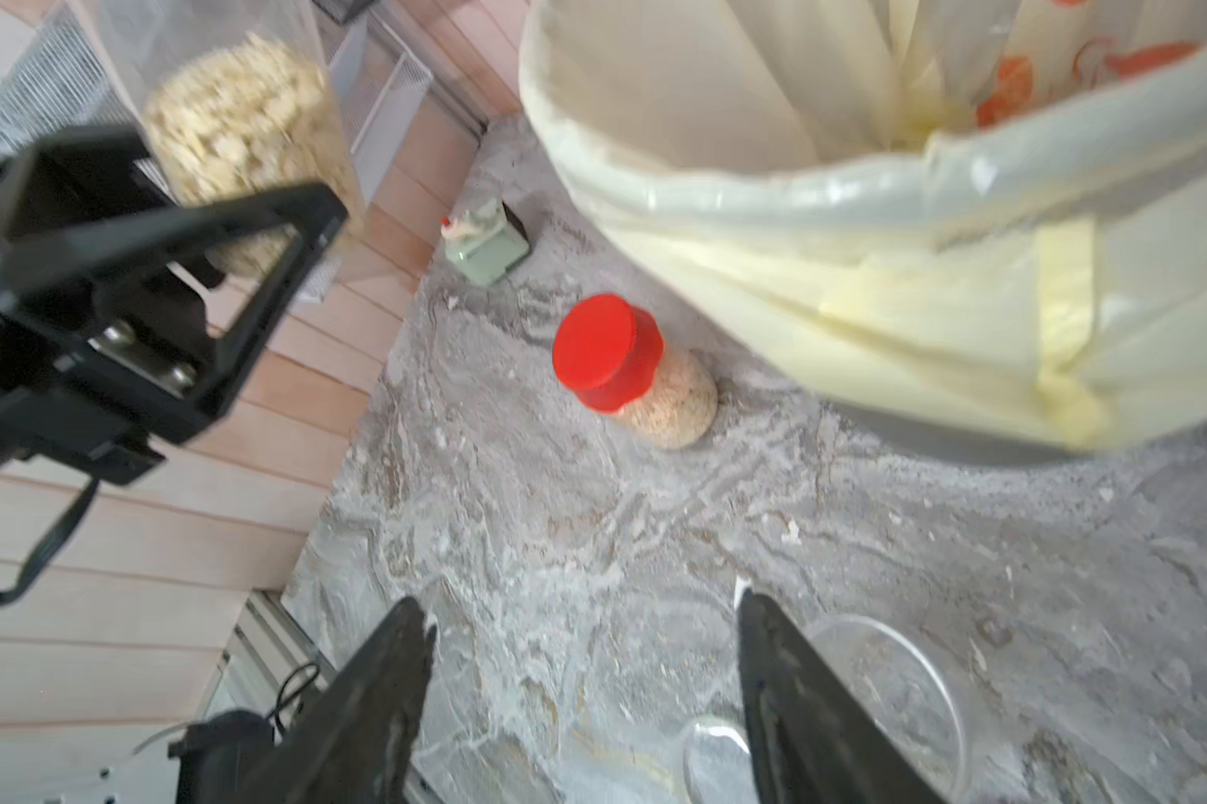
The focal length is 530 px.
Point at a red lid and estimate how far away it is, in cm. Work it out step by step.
Location: (610, 345)
Edges: (580, 400), (633, 306)
Span in pixels = sqrt((633 - 580)**2 + (400 - 306)**2) = 108 px
True span ~ 6.4 cm
Depth = focal length * true span / span in pixels = 530 * 6.4 / 108 = 31.4 cm
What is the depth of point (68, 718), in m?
0.587
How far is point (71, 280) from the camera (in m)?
0.133
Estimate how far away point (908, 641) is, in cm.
28.6
